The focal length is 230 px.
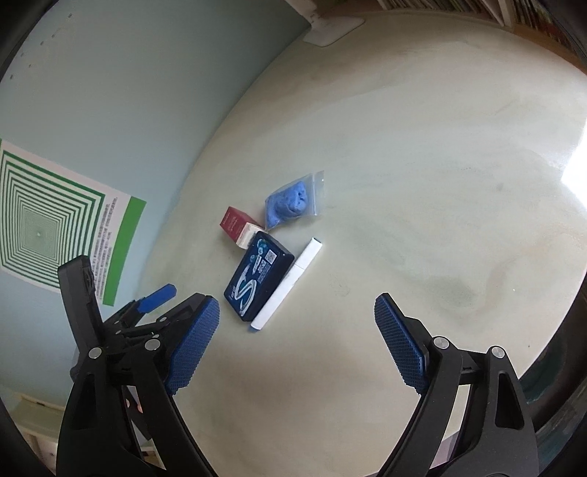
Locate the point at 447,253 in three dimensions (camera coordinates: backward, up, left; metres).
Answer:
(-0.141, -0.011, -0.113)

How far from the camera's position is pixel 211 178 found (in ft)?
1.393

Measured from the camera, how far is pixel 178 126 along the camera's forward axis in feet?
1.494

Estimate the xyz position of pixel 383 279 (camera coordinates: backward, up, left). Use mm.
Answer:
(-169, -32, -70)

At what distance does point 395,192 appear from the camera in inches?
7.12

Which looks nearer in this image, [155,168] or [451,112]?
[451,112]

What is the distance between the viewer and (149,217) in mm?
551

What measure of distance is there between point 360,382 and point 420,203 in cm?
15.6

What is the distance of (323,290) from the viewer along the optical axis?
202 millimetres

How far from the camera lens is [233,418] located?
22.2cm

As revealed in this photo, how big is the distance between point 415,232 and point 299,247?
4.58 inches

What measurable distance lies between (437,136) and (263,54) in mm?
524

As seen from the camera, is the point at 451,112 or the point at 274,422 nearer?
the point at 451,112

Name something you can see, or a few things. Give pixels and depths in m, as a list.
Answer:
- pack [258, 278]: 0.227 m

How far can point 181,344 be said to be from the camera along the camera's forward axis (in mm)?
70

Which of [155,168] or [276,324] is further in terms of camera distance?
[155,168]

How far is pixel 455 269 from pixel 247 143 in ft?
1.201

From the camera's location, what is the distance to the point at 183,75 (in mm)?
378
